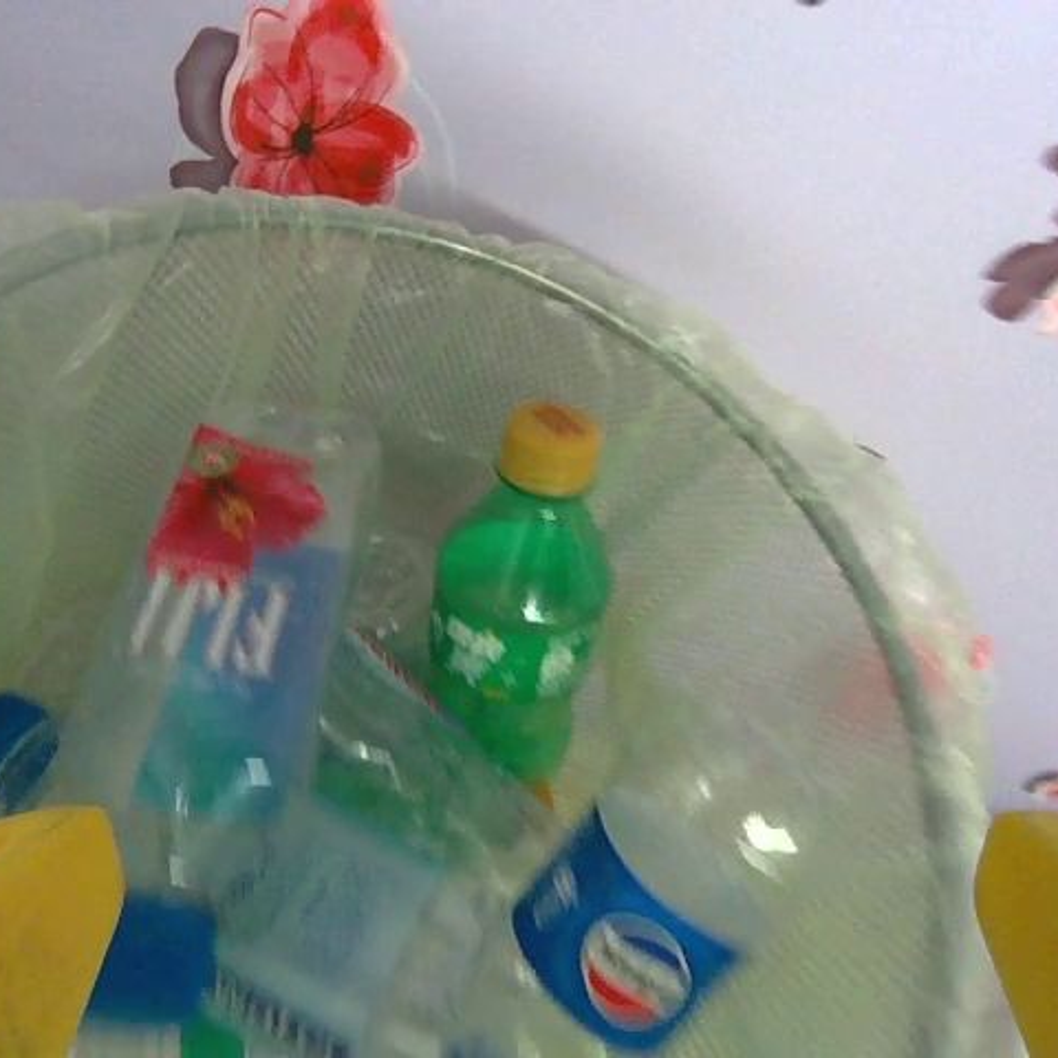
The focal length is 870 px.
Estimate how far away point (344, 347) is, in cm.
26.4
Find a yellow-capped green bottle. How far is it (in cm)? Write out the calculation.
Position in the image: (516, 607)
Opposite edges: (477, 742), (570, 409)
Apparent size = √((570 - 477)² + (742 - 409)²) = 346 px
Actual size ≈ 12.2 cm
Depth = focal length × actual size / apparent size = 870 × 12.2 / 346 = 30.7 cm
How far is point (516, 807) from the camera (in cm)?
29.1
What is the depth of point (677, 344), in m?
0.271
